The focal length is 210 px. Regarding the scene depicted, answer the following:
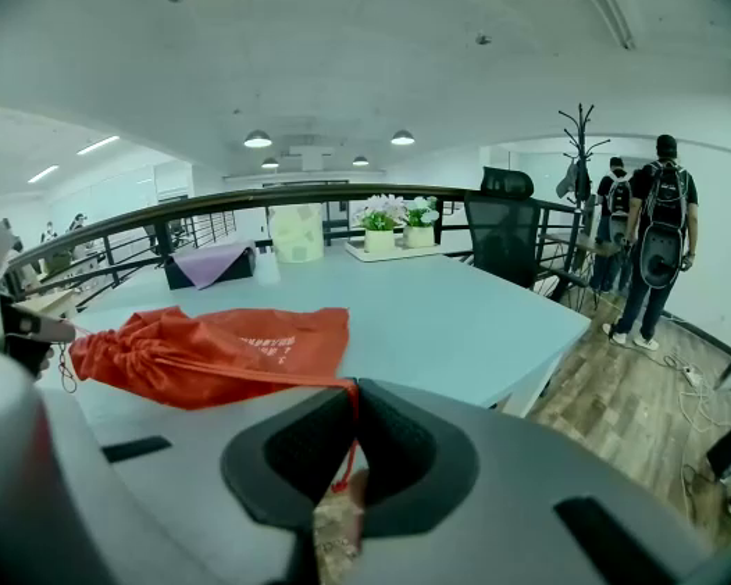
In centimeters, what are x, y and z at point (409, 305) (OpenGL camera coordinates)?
(8.3, -2.4, -39.5)

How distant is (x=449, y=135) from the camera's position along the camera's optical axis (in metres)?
3.74

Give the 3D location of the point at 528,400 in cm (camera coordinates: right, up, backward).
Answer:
(37.3, -25.3, -38.6)

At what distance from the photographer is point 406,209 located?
0.63 m

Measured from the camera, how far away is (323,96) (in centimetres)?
313.5

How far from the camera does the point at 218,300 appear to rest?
0.41 meters

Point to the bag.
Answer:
(204, 348)

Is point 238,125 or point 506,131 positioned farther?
point 238,125

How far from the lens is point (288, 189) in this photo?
0.80 meters

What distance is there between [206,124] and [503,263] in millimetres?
5262

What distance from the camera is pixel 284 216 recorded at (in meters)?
0.59

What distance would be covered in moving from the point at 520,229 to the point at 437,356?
1177 millimetres

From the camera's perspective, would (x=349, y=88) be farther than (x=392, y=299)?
Yes

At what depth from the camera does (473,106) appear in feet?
8.97

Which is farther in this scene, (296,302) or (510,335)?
(296,302)

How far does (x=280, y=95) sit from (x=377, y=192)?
4061 mm

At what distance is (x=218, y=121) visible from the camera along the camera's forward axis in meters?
2.92

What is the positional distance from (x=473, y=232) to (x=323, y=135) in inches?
213.55
